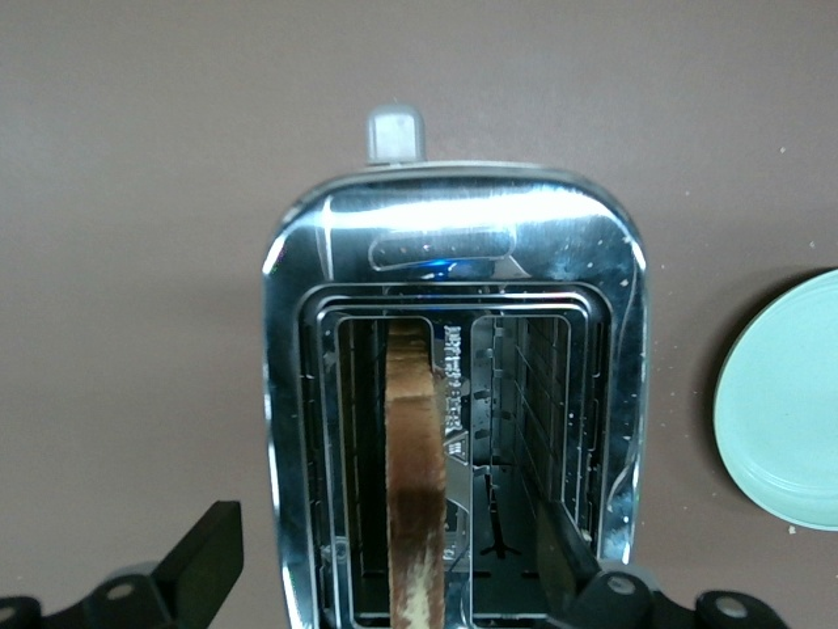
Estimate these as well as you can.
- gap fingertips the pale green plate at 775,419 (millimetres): 348
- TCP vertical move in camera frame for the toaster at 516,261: up
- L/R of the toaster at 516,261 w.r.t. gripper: right
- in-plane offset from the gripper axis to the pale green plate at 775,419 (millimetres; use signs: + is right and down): [274, 31]
